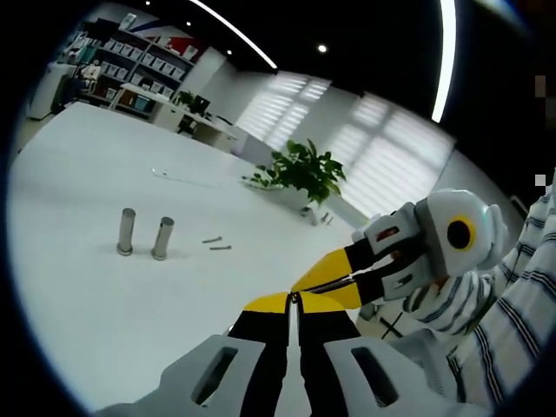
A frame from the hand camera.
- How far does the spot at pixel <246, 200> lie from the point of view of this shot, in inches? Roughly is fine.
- 26 in
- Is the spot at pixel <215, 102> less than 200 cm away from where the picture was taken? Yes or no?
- No
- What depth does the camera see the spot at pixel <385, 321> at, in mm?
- 1988 mm
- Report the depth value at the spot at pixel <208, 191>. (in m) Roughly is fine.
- 0.51 m
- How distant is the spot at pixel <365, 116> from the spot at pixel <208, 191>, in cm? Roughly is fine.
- 283 cm
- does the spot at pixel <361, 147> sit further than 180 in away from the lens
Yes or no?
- No
